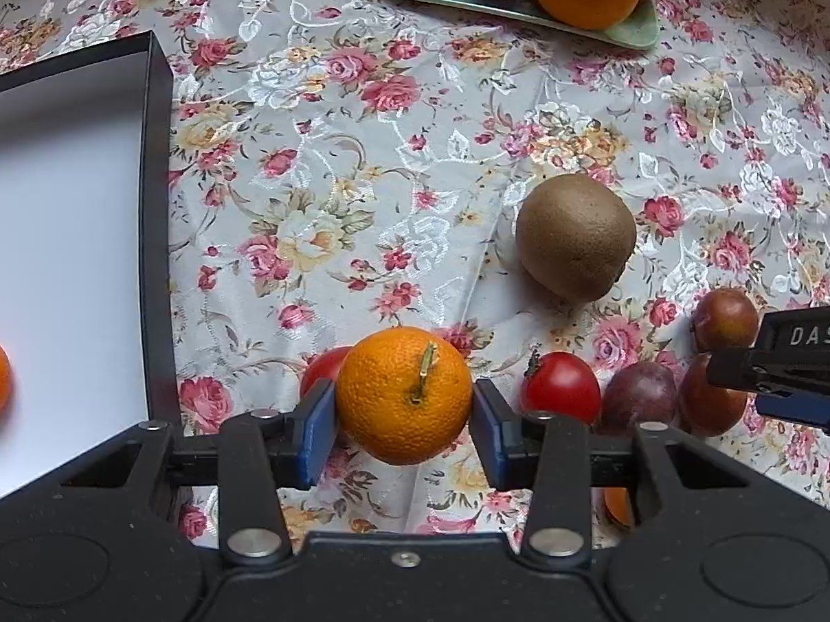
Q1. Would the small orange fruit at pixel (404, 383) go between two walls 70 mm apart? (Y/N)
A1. Y

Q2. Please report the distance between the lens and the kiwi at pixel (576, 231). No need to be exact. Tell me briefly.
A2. Roughly 199 mm.

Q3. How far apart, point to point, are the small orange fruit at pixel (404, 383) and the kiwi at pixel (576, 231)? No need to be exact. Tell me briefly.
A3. About 107 mm, straight-line.

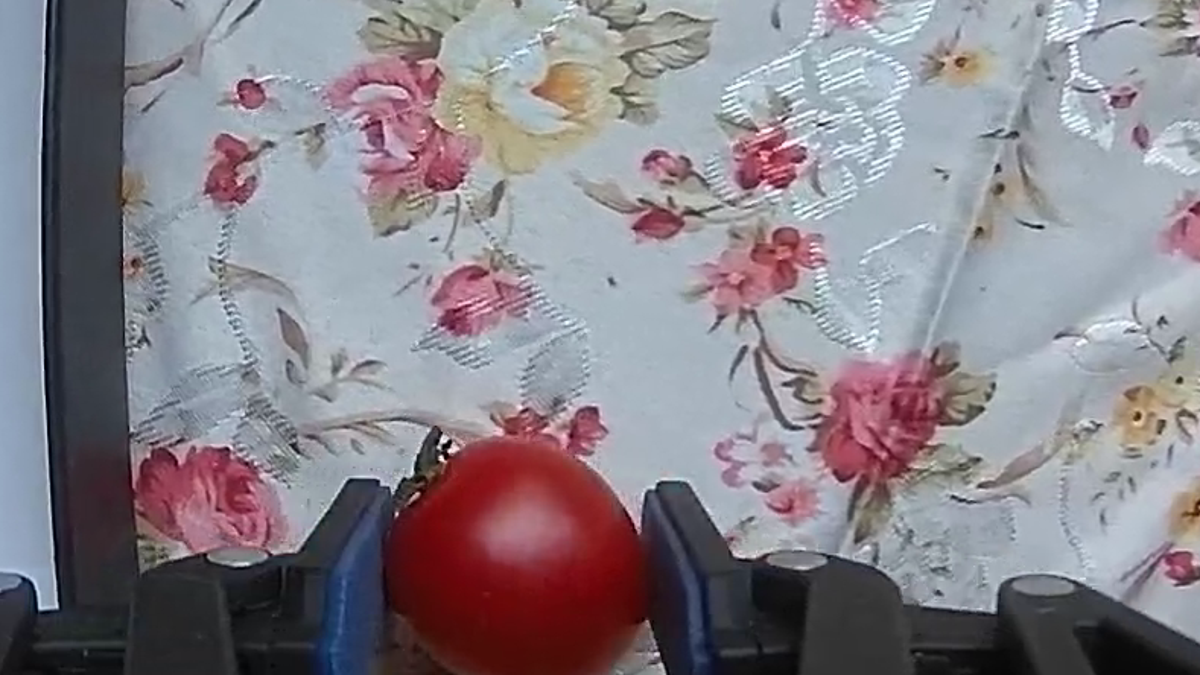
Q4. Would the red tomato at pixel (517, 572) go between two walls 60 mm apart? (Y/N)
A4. Y

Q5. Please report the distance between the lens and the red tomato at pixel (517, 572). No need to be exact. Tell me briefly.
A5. Roughly 133 mm.

